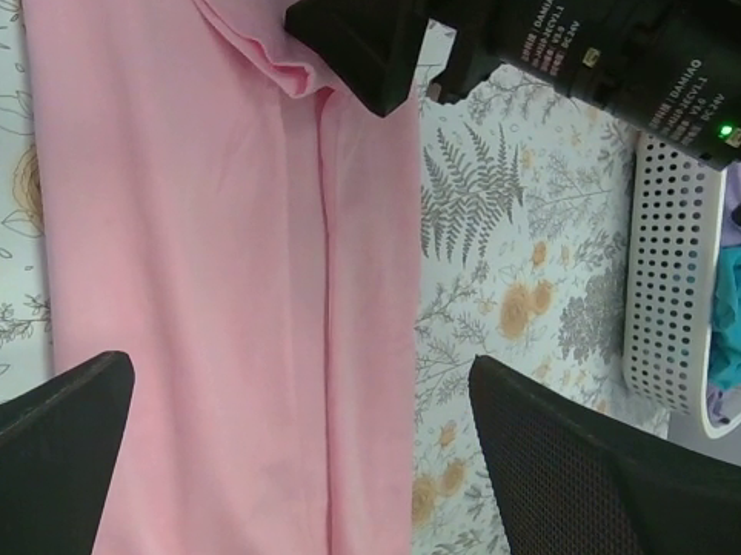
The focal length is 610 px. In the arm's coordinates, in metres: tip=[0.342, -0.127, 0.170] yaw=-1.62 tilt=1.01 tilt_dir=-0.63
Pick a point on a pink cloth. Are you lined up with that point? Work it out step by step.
Pink cloth: pixel (232, 206)
Where the gripper would land if it went straight down: (74, 314)
Offset right in the picture ≈ 0.081 m
Offset up in the picture ≈ 0.049 m
Picture right, in the arm's axes = (cos(yaw), sin(yaw)) = (cos(-1.62), sin(-1.62)) = (-0.049, -0.999)
Picture up, in the arm's axes = (-sin(yaw), cos(yaw)) = (0.999, -0.049)
Move = offset right × picture right + offset up × picture up = 0.081 × (-0.049, -0.999) + 0.049 × (0.999, -0.049) = (0.045, -0.083) m
New position = tip + move = (0.342, -0.127) + (0.045, -0.083) = (0.387, -0.210) m
Length of the move = √(0.045² + (-0.083)²) = 0.094 m
Lined up (within 0.02 m)? 0.094 ≥ 0.02, so no
